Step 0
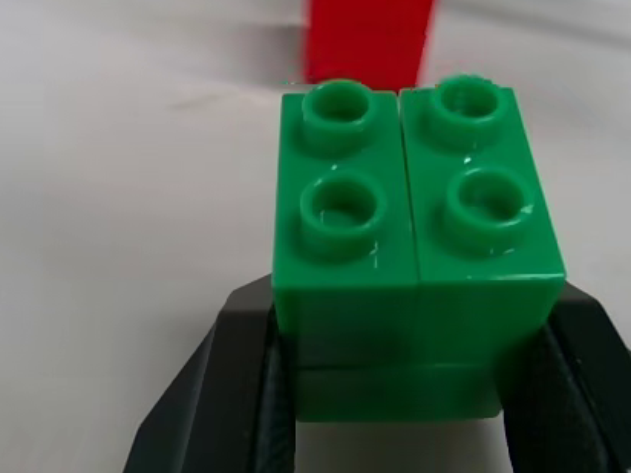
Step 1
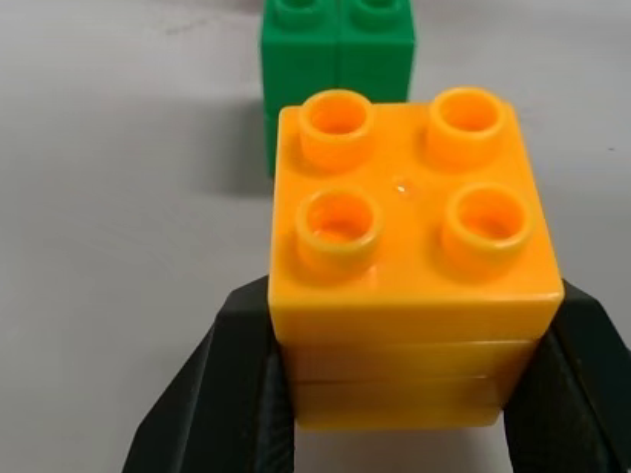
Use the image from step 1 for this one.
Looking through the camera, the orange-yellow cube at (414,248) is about 70mm away.
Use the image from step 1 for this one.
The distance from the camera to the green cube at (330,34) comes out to 129mm.
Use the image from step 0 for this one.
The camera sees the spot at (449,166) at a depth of 79mm.
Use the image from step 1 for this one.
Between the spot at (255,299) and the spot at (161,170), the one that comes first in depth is the spot at (255,299).
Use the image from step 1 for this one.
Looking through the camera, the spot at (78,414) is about 109mm away.
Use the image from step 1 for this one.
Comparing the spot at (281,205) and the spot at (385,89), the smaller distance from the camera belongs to the spot at (281,205).
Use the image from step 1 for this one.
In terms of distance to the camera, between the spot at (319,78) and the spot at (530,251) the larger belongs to the spot at (319,78).
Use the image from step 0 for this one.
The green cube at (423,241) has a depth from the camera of 71mm.
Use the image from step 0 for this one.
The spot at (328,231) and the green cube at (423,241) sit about 12mm from each other.
